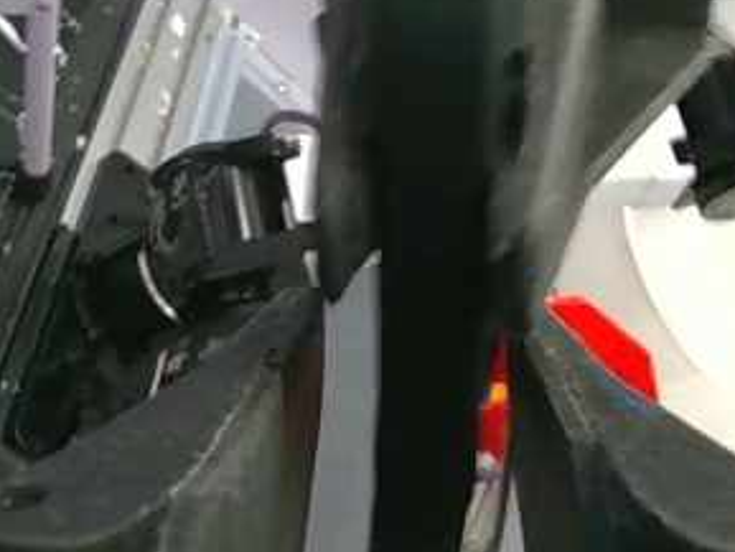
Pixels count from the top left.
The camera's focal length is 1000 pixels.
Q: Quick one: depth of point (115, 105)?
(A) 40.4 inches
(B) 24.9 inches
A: B
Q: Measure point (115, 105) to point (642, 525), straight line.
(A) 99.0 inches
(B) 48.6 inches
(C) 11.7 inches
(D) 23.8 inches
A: D
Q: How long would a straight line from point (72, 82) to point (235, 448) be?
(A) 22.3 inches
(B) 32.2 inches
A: A
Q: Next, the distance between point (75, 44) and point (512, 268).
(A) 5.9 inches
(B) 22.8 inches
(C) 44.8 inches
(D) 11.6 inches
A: B
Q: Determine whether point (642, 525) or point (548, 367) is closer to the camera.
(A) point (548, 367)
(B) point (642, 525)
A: B
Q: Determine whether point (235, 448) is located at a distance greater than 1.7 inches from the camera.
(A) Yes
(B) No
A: A
